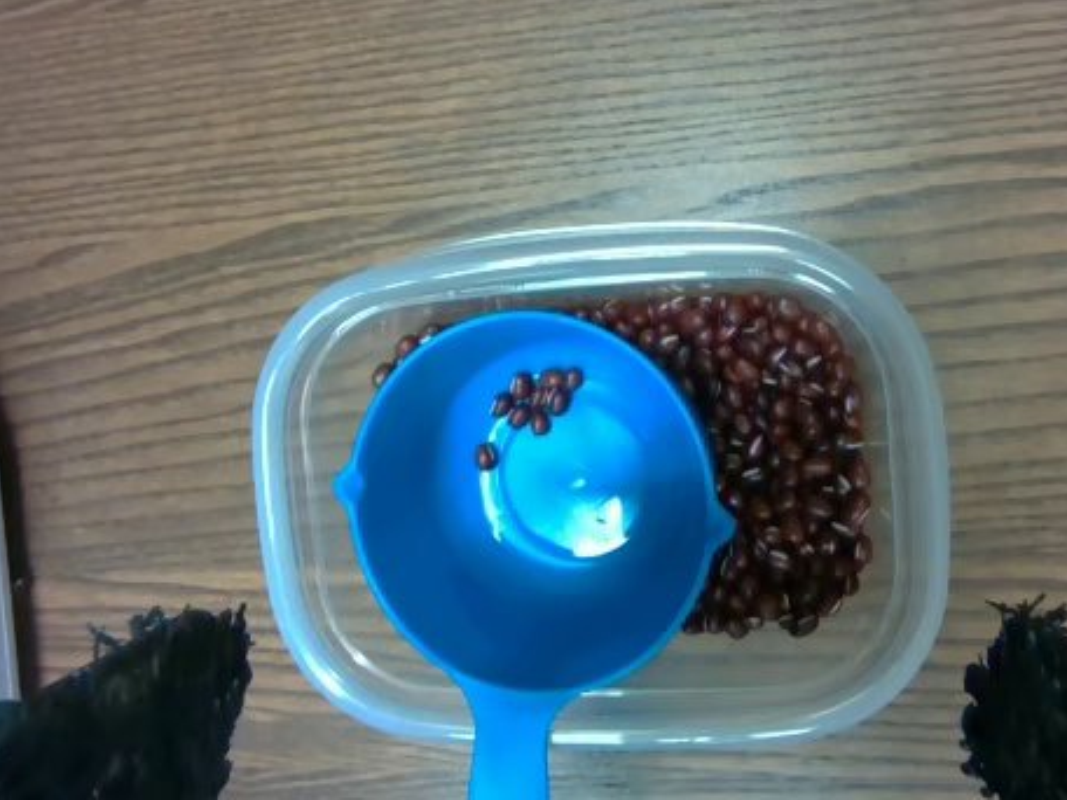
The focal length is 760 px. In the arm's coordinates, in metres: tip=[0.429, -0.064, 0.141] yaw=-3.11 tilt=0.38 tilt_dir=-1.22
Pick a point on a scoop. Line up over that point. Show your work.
Scoop: pixel (532, 557)
Spot straight below the gripper: (671, 490)
Gap right in the image: about -0.042 m
Gap up in the image: about -0.026 m
Image right, in the arm's axes = (cos(yaw), sin(yaw)) = (cos(-3.11), sin(-3.11)) = (-1.000, -0.032)
Image up, in the arm's axes = (-sin(yaw), cos(yaw)) = (0.032, -1.000)
Move = gap right * image right + gap up * image up = -0.042 * (-1.000, -0.032) + (-0.026) * (0.032, -1.000) = (0.041, 0.027) m
Goal = tip + move = (0.429, -0.064) + (0.041, 0.027) = (0.470, -0.037) m
Length of the move = sqrt(0.041^2 + 0.027^2) = 0.049 m
Lined up before moving (within 0.02 m)? 0.049 >= 0.02, so no
